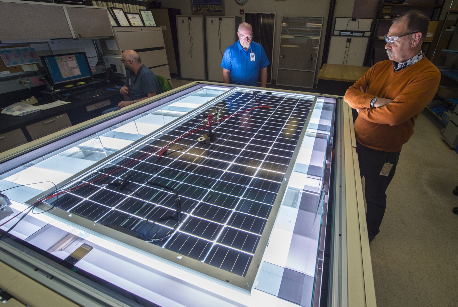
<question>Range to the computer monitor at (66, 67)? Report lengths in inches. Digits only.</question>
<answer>117.6</answer>
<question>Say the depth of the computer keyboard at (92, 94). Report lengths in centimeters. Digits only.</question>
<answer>295.0</answer>
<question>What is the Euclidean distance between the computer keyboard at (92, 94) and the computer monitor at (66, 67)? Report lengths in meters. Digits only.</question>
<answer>0.459</answer>
